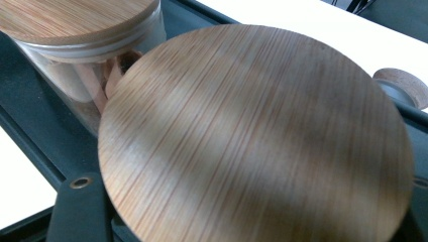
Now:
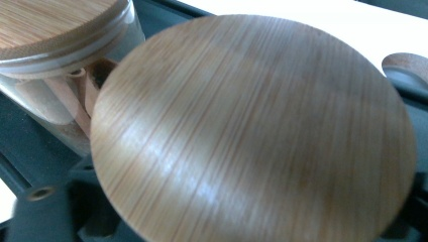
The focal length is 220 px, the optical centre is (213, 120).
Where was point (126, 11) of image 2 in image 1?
[156, 12]
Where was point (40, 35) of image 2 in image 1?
[89, 28]
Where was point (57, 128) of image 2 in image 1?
[77, 106]
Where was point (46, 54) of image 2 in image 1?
[90, 44]
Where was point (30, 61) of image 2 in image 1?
[77, 48]
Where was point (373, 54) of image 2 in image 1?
[367, 67]
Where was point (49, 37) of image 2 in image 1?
[97, 31]
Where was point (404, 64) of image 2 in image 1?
[393, 78]
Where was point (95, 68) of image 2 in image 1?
[123, 58]
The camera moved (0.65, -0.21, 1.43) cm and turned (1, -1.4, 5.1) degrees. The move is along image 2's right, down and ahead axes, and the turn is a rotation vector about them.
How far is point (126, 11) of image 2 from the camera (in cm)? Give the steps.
Match in image 1: (156, 12)
Lens distortion: small
Corrected for the turn = (156, 12) rotated by (-1, 1.4, -5.1) degrees = (153, 23)
Shift in x = 153 - 126 = 27 px
Pixels from centre = 153 - 213 = -60 px
Depth = (focal length * move right - pixels from centre * move ahead) / shift = (220 * 0.65 - (-60) * 1.43) / 27 = (143 - (-85.8)) / 27 = 228.8 / 27 = 8.5 cm
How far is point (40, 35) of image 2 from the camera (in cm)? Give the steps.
Match in image 1: (89, 28)
Lens distortion: small
Corrected for the turn = (89, 28) rotated by (-1, 1.4, -5.1) degrees = (89, 45)
Shift in x = 89 - 40 = 49 px
Pixels from centre = 89 - 213 = -124 px
Depth = (focal length * move right - pixels from centre * move ahead) / shift = (220 * 0.65 - (-124) * 1.43) / 49 = (143 - (-177.32)) / 49 = 320.32 / 49 = 6.5 cm
